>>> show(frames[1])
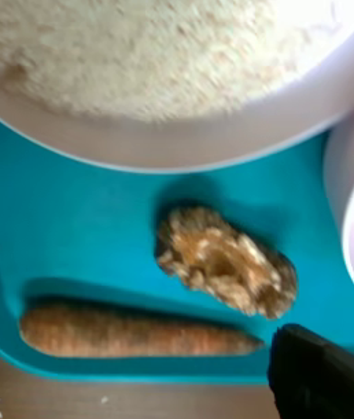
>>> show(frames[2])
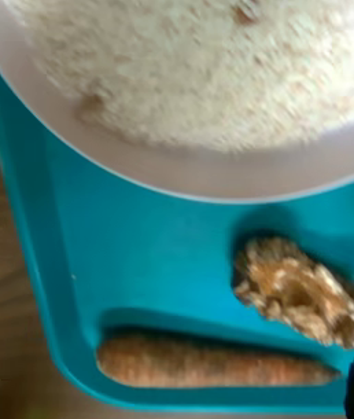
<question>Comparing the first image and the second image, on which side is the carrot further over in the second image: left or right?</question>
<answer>right</answer>
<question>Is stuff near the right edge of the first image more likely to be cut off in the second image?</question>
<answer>yes</answer>
